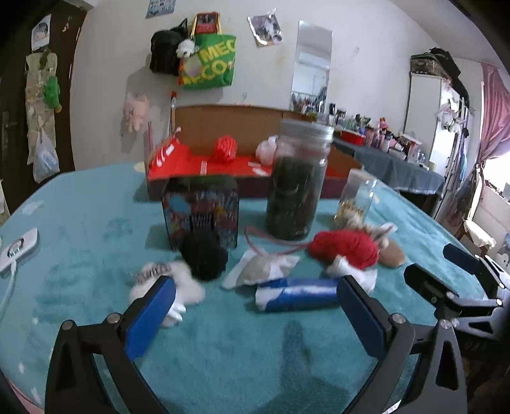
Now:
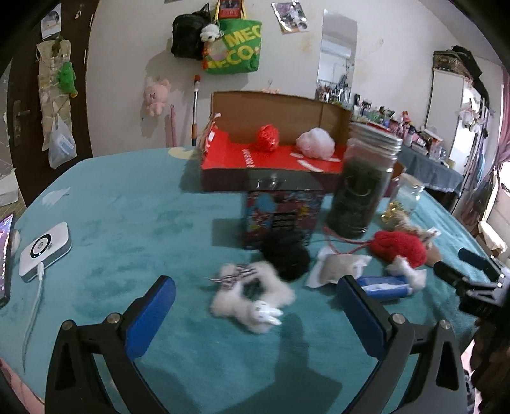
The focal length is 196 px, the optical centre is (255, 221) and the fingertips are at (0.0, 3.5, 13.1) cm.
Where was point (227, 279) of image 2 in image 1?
[143, 275]
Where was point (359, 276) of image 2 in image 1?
[276, 277]
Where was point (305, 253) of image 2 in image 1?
[220, 254]
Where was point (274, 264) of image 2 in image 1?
[189, 263]
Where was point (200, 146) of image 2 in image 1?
[149, 158]
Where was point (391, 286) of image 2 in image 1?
[322, 288]
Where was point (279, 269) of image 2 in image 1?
[193, 268]
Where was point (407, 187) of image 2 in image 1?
[362, 185]
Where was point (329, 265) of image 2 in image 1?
[248, 266]
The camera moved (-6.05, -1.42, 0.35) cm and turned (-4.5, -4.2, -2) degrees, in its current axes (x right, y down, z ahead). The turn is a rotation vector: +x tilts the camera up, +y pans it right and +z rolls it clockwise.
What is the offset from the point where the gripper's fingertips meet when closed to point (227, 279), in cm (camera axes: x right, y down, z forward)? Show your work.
In image 1: (143, 275)
Lens distortion: too large to triangulate
Depth by eye ≈ 14.0 cm
Right of the camera ≈ -2.1 cm
Down from the camera ≈ 4.3 cm
Offset = (right, down, depth) - fingertips = (-2.1, 4.3, 14.0) - (0.0, 3.5, 13.1) = (-2.1, 0.8, 0.9) cm
Would closing now pinch that exact spot? maybe
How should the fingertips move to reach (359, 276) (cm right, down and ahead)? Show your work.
In image 1: (276, 277)
Lens distortion: too large to triangulate
Depth by eye ≈ 14.2 cm
Right of the camera ≈ 8.7 cm
Down from the camera ≈ 4.6 cm
Offset = (right, down, depth) - fingertips = (8.7, 4.6, 14.2) - (0.0, 3.5, 13.1) = (8.7, 1.1, 1.1) cm
Would closing now pinch that exact spot? no
